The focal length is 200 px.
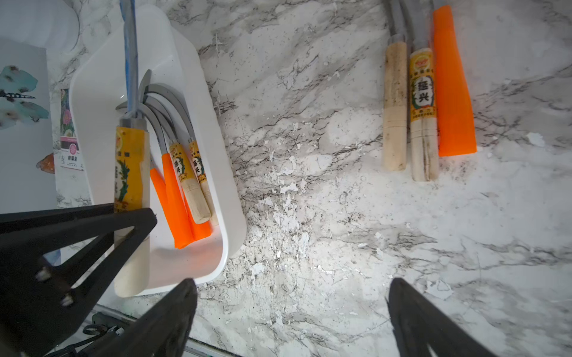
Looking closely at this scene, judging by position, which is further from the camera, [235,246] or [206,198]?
[206,198]

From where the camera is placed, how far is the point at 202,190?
30.6cm

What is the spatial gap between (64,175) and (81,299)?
562 millimetres

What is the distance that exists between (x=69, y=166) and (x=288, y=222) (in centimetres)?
56.0

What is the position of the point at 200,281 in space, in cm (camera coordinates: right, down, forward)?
(-11.0, 12.3, 25.3)

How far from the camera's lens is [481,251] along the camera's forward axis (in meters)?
0.211

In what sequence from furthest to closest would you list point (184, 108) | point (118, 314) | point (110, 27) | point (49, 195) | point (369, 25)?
point (49, 195), point (118, 314), point (110, 27), point (184, 108), point (369, 25)

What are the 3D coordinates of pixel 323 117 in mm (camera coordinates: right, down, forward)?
(47, -73, 262)

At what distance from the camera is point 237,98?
1.007ft

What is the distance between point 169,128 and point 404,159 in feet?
1.151

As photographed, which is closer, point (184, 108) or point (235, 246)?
point (235, 246)

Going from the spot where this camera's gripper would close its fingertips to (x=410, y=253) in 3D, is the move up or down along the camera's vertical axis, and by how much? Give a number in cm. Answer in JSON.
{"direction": "down", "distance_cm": 3.2}

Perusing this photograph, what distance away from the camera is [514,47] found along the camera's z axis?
0.636ft

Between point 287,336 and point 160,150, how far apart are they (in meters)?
0.344

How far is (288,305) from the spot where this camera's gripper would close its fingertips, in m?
0.235

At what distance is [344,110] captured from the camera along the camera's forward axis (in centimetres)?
25.3

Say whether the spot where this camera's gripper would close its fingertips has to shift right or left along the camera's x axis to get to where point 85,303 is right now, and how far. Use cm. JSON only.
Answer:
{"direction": "left", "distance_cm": 12.2}

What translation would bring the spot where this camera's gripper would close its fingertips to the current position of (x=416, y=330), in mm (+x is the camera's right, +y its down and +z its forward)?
(50, 5, -17)

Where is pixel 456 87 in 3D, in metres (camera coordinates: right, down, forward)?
(0.169, -0.083, 0.199)

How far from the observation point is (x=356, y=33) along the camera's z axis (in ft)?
0.800

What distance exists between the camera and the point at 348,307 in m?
0.263

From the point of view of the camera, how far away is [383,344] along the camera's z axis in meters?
0.250

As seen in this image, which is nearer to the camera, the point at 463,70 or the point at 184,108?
the point at 463,70

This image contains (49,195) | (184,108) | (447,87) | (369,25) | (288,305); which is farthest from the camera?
(49,195)

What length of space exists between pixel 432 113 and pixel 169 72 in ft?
1.294

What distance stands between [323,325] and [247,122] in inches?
11.45

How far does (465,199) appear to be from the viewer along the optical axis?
21.4cm
